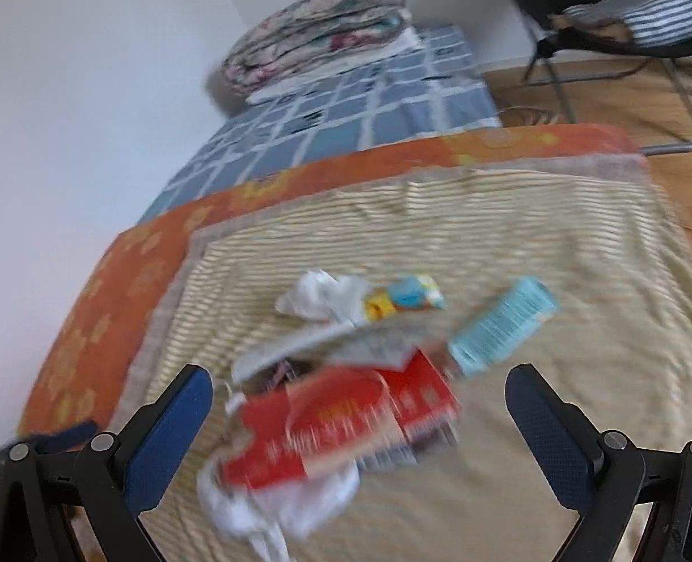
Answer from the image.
whats closer to the camera the spot at (292, 366) or the spot at (439, 248)
the spot at (292, 366)
i need the depth for the red carton at (333, 428)
Round it. Don't use digits.
twenty centimetres
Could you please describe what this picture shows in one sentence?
A blurry view between two dark gripper fingers shows a small pile of packaging and crumpled white material on a bed, with another bed and a chair in the background.
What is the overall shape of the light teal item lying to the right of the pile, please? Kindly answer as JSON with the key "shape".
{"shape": "rectangular"}
At what distance from the camera does the spot at (518, 279) appear? Round it. Don't use digits.
twenty-seven centimetres
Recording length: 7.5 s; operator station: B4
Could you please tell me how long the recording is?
The recording is 7.5 s long.
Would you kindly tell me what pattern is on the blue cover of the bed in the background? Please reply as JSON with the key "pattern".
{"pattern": "checked"}
Is the spot at (201, 56) out past 60 centimetres from the camera?
yes
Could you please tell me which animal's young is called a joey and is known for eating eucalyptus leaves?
The koala
